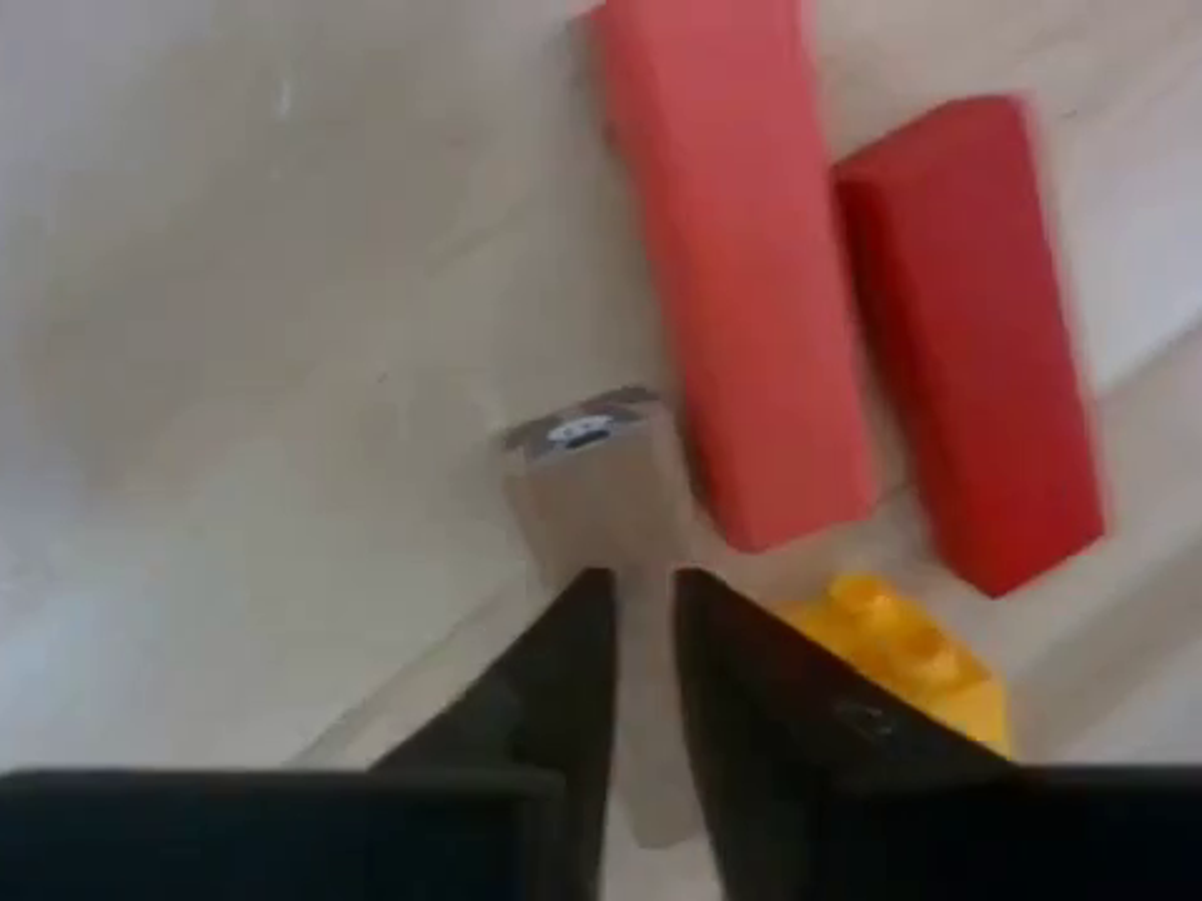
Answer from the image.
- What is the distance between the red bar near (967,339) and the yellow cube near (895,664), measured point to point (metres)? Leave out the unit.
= 0.048
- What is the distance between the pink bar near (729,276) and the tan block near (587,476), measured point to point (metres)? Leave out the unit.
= 0.032
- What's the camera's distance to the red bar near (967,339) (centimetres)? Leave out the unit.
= 11.6
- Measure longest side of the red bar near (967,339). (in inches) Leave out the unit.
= 3.0
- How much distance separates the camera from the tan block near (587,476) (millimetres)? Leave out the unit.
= 109
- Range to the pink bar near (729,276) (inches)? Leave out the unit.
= 3.9
